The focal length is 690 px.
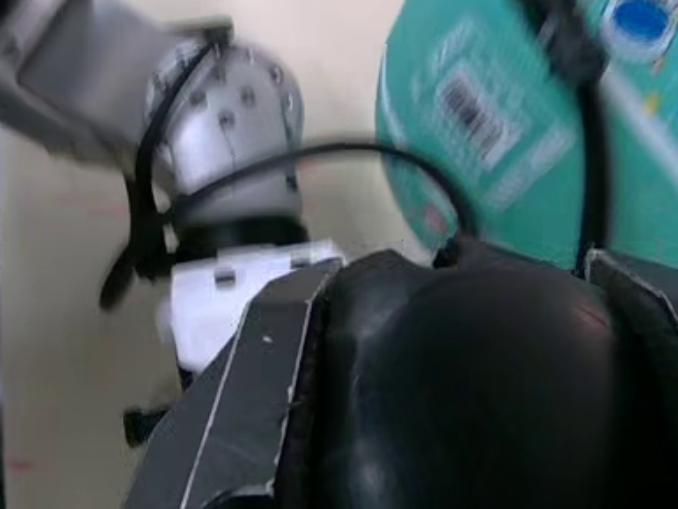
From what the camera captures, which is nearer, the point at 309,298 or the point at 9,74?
the point at 309,298

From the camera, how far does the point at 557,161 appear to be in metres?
0.213

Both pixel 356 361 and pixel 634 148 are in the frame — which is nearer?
pixel 356 361

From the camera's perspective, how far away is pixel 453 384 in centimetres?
6.6

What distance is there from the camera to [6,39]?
0.235 meters

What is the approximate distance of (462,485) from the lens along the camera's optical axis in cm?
6.2

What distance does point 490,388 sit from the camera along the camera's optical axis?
6.5 centimetres

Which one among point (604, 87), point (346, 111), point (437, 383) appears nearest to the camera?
point (437, 383)

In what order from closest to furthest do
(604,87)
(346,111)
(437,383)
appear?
(437,383) → (604,87) → (346,111)

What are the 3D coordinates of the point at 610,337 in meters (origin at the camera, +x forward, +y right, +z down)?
(0.071, 0.029, 0.009)

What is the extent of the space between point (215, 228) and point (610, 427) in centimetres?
18.7

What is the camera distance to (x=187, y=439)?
6.4cm

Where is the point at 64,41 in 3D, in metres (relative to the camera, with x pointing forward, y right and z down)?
(0.246, -0.095, -0.074)

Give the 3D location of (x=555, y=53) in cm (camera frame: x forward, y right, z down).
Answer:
(18.2, 5.9, -5.5)

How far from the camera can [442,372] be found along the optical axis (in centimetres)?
6.6

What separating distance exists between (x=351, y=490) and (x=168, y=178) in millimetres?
209

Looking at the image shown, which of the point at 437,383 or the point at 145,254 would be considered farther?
the point at 145,254

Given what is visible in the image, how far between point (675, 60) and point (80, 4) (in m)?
0.202

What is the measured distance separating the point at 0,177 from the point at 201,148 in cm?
12.3

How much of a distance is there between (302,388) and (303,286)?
16 mm

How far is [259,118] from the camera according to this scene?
0.821ft

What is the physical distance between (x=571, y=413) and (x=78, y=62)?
0.232 m

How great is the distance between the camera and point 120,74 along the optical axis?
0.255 metres
